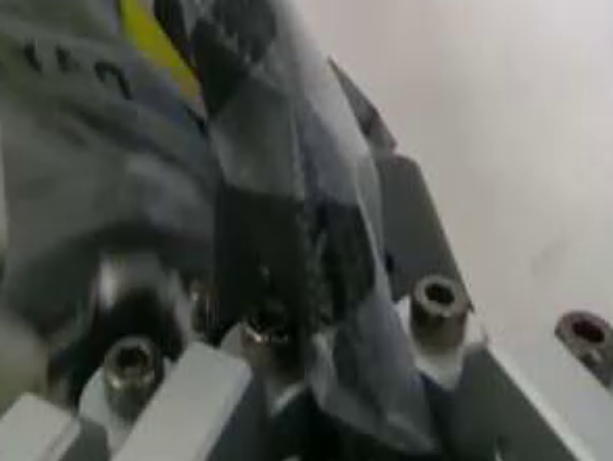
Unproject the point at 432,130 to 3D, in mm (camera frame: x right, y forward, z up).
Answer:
(87, 486, 54)

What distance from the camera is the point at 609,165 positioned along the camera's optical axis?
1.717ft

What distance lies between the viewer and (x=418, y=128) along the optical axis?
1.585 ft

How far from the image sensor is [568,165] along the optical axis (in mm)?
516

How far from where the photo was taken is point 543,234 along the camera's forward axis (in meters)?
0.533

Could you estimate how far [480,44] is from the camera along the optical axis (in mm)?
470

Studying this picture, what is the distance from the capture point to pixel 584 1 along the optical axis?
0.473 meters

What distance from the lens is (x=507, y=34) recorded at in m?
0.471

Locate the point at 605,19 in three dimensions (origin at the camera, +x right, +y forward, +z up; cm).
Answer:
(20.5, 48.1, 11.0)

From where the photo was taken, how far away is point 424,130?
48.5 cm

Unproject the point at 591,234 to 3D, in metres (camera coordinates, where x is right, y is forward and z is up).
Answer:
(0.214, 0.541, -0.001)

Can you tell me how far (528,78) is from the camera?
0.486 m
